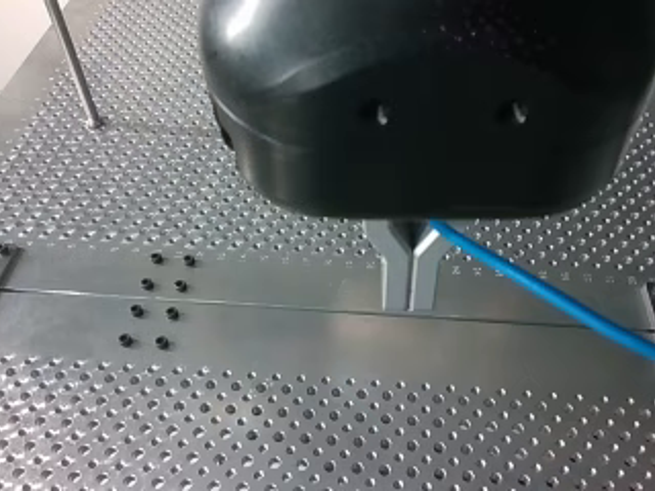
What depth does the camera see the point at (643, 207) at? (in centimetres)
About 61.8 centimetres.

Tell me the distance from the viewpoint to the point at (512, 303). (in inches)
About 21.3 inches.

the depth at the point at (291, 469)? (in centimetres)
About 44.7 centimetres.

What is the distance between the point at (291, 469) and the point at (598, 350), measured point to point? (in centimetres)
About 27.0 centimetres.

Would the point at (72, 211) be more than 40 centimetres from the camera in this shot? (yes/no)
Yes.

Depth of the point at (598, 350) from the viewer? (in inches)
About 20.0 inches.

